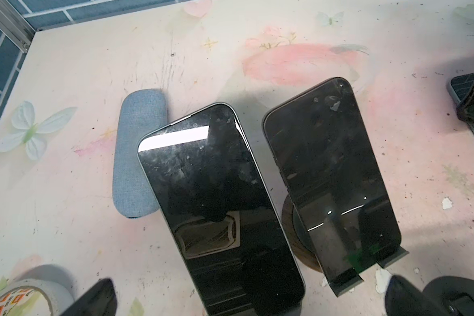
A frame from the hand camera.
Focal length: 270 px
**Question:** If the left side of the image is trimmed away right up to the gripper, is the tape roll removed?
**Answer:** yes

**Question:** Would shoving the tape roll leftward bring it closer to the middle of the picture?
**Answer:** no

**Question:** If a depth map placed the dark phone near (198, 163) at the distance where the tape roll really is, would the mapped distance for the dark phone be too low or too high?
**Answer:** too high

